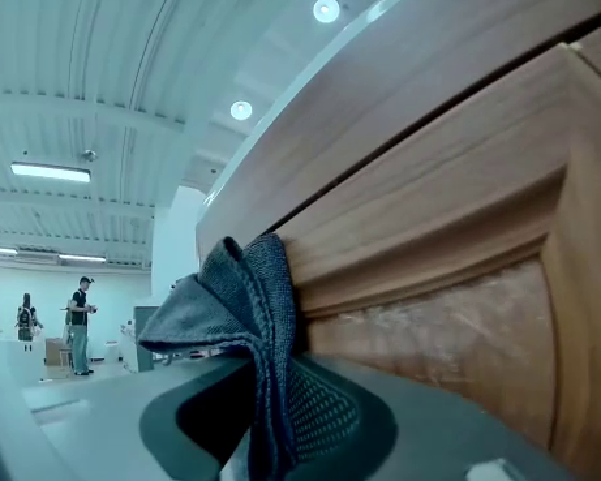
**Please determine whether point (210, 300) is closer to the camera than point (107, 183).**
yep

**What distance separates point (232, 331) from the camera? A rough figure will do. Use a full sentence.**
The distance from the camera to point (232, 331) is 0.10 m.

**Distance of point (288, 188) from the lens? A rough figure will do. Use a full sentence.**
Relative to the camera, point (288, 188) sits at a depth of 0.11 m.

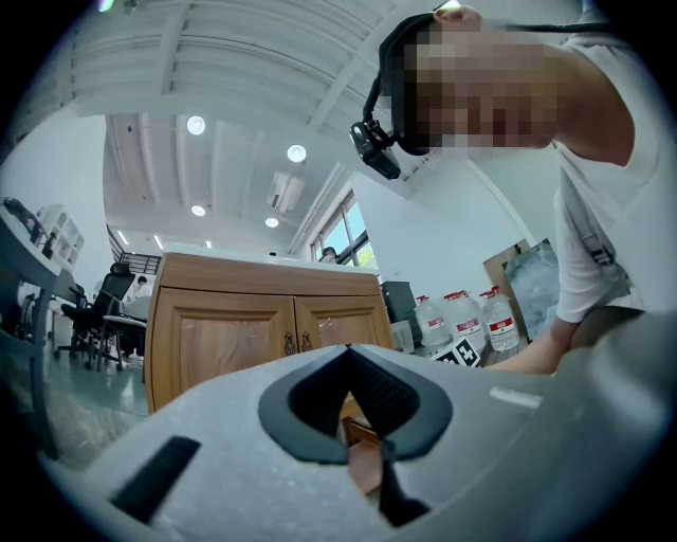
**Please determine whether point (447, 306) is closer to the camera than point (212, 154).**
yep

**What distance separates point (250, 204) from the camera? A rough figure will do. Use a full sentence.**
The distance from the camera to point (250, 204) is 5.85 m.

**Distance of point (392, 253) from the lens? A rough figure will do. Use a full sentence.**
Relative to the camera, point (392, 253) sits at a depth of 3.02 m.

